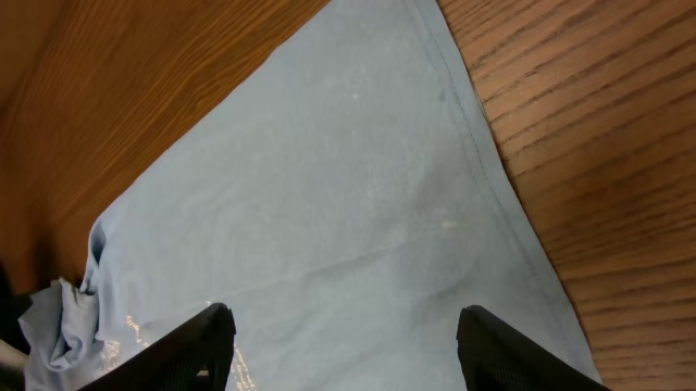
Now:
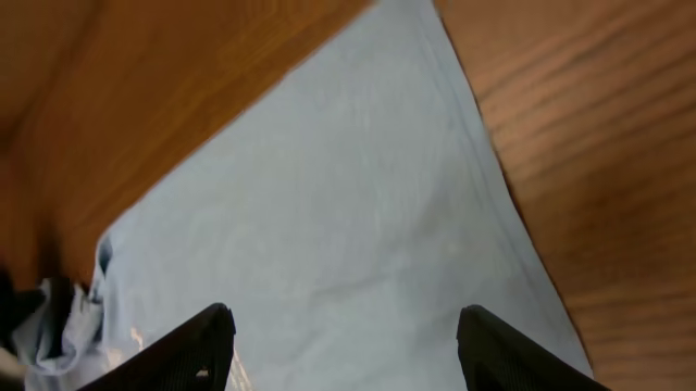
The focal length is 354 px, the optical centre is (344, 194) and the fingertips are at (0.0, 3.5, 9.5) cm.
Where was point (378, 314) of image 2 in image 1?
[373, 293]
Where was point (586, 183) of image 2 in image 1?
[581, 152]
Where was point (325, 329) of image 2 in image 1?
[319, 310]
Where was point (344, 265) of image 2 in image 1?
[336, 245]
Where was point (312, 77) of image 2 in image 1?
[299, 52]
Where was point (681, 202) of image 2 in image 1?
[678, 166]
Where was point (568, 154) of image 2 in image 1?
[562, 123]
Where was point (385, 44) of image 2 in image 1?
[373, 14]
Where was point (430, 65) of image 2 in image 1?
[419, 34]
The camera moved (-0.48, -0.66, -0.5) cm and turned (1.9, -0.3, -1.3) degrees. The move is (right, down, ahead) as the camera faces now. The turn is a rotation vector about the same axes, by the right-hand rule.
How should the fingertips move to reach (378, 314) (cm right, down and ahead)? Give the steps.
Same point in image 1: (373, 293)
Lens distortion: small
Corrected for the turn = (373, 293) rotated by (-1.9, 0.3, 1.3) degrees = (373, 306)
Disparity in y = 306 − 314 = -8 px, too small to triangulate
Depth ≈ 23.0 cm
Right of the camera = (x − centre x) × depth ÷ focal length = (378 − 344) × 23.0 ÷ 354 = 2.2 cm
Down from the camera = (y − centre y) × depth ÷ focal length = (314 − 194) × 23.0 ÷ 354 = 7.8 cm
From the fingertips = (right, down, depth) − fingertips = (2.2, 7.8, 23.0) − (0.0, 3.5, 9.5) = (2.2, 4.3, 13.5) cm
Would closing now pinch that exact spot? no
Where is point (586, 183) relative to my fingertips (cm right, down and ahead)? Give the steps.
Same point in image 1: (581, 152)
Lens distortion: small
Corrected for the turn = (581, 152) rotated by (-1.9, 0.3, 1.3) degrees = (584, 169)
Disparity in y = 169 − 183 = -14 px
Pixels from centre = 169 − 194 = -25 px
Depth = (focal length × move down − pixels from centre × move ahead) ÷ disparity = (354 × (-0.66) − (-25) × (-0.5)) ÷ (-14) = (-233.64 − 12.5) ÷ (-14) = -246.14 ÷ (-14) = 17.6 cm
Right of the camera ≈ 12.2 cm
Down from the camera ≈ -0.6 cm
From the fingertips = (right, down, depth) − fingertips = (12.2, -0.6, 17.6) − (0.0, 3.5, 9.5) = (12.2, -4.1, 8.1) cm
Would closing now pinch that exact spot? no
